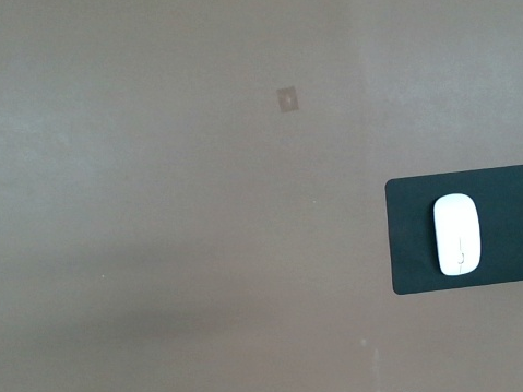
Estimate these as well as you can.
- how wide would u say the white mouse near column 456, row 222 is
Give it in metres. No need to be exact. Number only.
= 0.06
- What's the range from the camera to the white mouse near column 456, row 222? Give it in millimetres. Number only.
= 565
